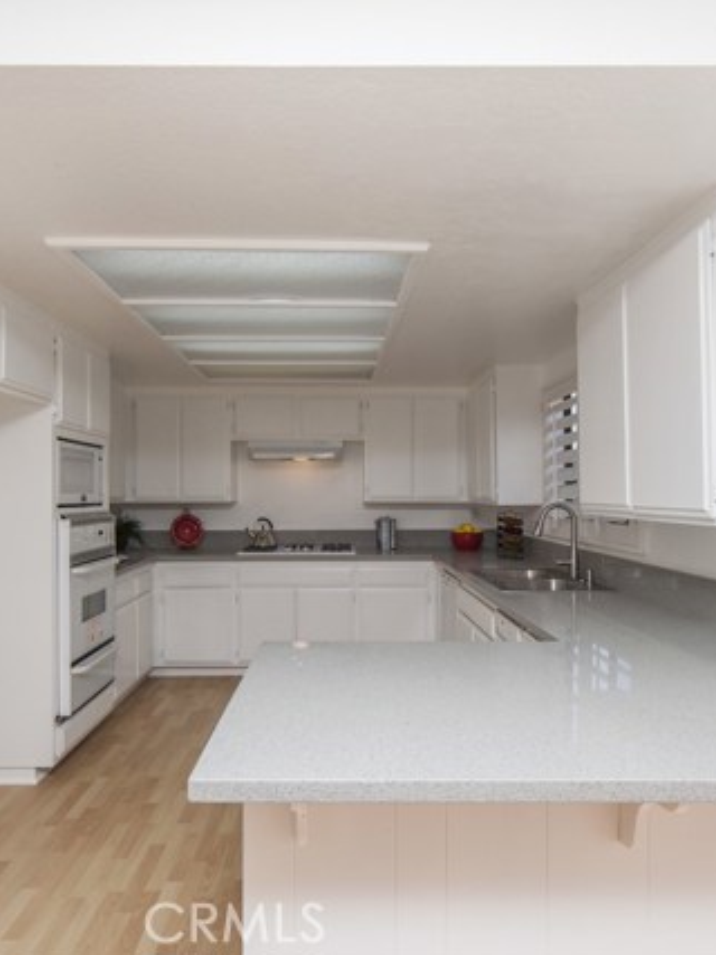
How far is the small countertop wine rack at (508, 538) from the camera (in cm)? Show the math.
Edges: (510, 511), (510, 558)
Actual size ≈ 30.7 cm
Size in pixels = 558 - 511 = 47 px
Focal length ≈ 680 px
Depth = focal length * actual size / size in pixels = 680 * 30.7 / 47 = 444.2 cm
